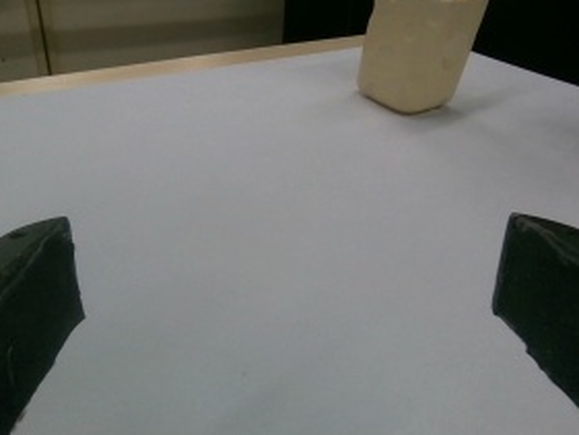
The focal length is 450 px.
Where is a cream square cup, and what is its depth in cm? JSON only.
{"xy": [425, 23], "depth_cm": 39.0}
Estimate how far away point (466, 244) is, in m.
0.28
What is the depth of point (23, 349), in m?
0.07
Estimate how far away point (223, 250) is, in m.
0.26
